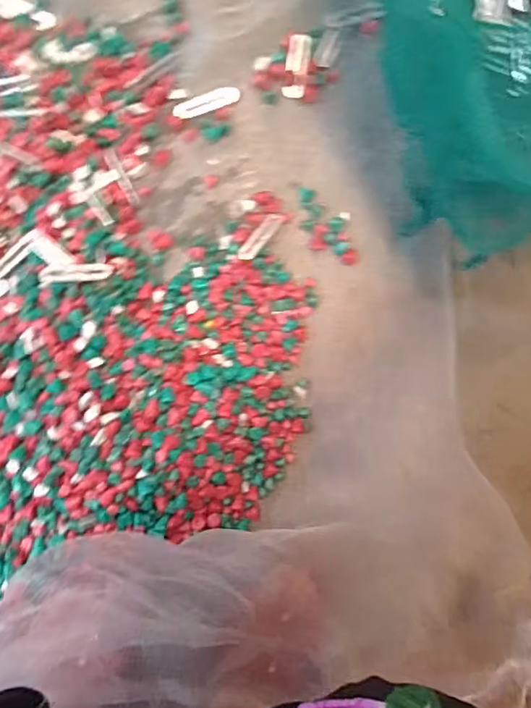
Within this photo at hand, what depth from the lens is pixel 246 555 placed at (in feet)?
1.49

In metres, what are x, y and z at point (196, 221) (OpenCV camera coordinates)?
(-0.068, -0.130, 0.521)

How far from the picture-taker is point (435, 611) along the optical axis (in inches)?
21.69

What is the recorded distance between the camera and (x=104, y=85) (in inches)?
19.06

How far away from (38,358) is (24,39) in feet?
0.94

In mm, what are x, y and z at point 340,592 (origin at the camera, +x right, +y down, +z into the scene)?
(75, 238, 530)

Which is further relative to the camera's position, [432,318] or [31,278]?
[432,318]

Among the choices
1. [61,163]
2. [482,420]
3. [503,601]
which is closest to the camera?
[61,163]

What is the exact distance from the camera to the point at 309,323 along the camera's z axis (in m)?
0.54

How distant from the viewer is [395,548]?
0.54 metres

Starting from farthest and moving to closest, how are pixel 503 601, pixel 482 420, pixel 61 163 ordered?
1. pixel 482 420
2. pixel 503 601
3. pixel 61 163

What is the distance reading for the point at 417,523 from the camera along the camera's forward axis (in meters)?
0.55

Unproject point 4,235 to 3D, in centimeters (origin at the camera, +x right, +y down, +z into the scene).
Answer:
(-24.0, -10.9, 48.8)

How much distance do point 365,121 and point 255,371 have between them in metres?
0.26

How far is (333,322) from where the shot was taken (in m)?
0.54

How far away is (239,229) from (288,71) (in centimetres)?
16.0

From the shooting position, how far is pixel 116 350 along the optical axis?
48.8 cm

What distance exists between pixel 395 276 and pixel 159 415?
0.27 m

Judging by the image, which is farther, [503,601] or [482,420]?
[482,420]

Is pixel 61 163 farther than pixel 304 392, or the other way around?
pixel 304 392

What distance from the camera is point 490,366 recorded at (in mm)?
576

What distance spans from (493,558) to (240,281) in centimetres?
37.9

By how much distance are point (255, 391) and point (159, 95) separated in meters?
0.29
